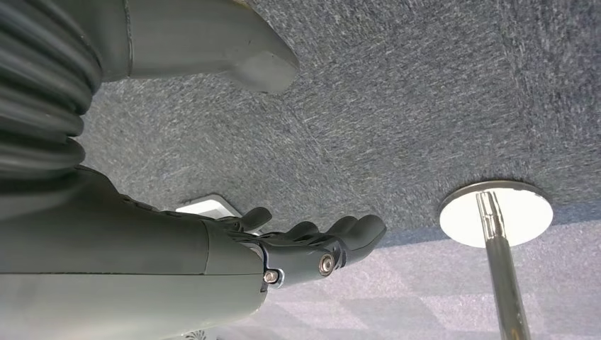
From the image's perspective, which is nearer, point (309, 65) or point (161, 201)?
point (309, 65)

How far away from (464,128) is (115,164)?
55.54 inches

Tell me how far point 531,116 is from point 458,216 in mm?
383

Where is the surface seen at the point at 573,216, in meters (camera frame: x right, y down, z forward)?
(0.796, 0.139, 0.911)

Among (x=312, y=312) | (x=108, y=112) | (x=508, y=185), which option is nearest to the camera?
(x=508, y=185)

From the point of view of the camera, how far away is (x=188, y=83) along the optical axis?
961mm

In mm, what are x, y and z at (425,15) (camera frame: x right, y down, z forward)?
(257, -314, 643)

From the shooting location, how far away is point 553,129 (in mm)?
738

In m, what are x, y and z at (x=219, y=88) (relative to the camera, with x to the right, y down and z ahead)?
(-0.239, -0.237, 0.939)

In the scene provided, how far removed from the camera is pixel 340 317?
208.7 cm

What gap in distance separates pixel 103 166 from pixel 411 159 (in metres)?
1.365

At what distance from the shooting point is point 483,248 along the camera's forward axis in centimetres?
114.8

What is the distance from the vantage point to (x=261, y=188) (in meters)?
1.247

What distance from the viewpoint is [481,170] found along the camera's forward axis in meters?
0.886

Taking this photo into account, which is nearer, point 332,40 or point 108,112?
point 332,40

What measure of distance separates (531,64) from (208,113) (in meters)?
0.863

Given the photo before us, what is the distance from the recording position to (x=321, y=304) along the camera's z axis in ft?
6.541

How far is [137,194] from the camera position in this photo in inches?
62.05

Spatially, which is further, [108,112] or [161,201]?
[161,201]

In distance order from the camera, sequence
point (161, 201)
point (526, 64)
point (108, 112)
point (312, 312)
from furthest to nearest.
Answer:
point (312, 312) → point (161, 201) → point (108, 112) → point (526, 64)

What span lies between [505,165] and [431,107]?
0.901 ft

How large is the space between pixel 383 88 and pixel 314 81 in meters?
0.178

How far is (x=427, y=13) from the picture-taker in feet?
2.101
